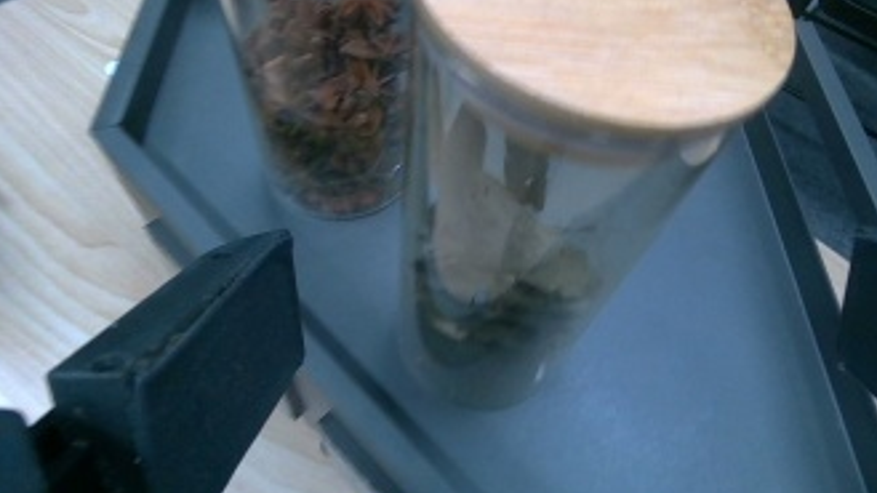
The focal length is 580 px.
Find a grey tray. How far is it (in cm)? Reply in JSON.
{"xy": [697, 425], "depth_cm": 22.5}
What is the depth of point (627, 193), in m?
0.100
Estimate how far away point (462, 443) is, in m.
0.205
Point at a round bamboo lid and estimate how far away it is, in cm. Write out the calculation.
Position in the image: (603, 3)
Opposite edges: (419, 11), (787, 11)
Span in the image = 787 − 419 = 368 px
Actual span ≈ 6.4 cm
Distance from the camera = focal length × actual span / span in the image = 580 × 6.4 / 368 = 10.1 cm
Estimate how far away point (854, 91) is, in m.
1.555
